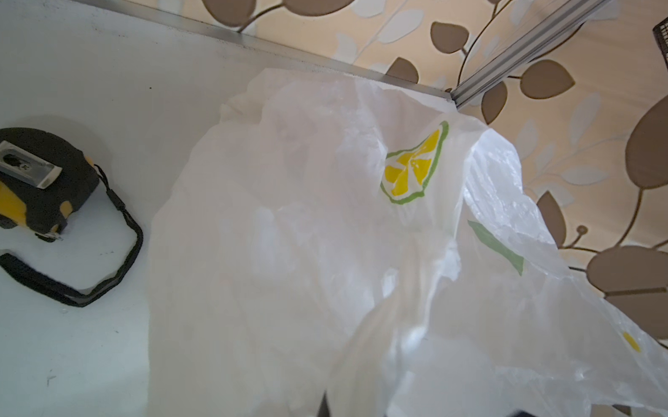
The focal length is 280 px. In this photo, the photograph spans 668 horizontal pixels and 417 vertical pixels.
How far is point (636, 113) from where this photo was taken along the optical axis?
1.439 ft

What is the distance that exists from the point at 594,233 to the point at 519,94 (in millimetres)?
304

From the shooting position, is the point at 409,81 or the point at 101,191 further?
the point at 409,81

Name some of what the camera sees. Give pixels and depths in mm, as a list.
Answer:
- tape measure (23, 177): 209 mm

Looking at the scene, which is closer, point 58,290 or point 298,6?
point 58,290

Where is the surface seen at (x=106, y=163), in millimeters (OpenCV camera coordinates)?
(-199, -36, 263)

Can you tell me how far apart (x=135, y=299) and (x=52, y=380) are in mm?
64

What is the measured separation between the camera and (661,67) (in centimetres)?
41.2

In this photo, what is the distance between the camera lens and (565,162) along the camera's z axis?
525 mm

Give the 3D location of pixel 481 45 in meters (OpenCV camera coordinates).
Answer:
(0.291, -0.299, 0.540)

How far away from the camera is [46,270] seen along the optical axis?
22.4 cm

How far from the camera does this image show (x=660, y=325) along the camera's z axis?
42.8 centimetres

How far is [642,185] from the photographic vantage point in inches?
17.23

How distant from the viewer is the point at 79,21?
289 millimetres

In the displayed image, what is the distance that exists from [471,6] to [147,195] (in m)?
0.521

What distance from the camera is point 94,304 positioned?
23.1 centimetres

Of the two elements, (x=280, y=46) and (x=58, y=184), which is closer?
(x=58, y=184)

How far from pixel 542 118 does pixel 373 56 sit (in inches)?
14.61
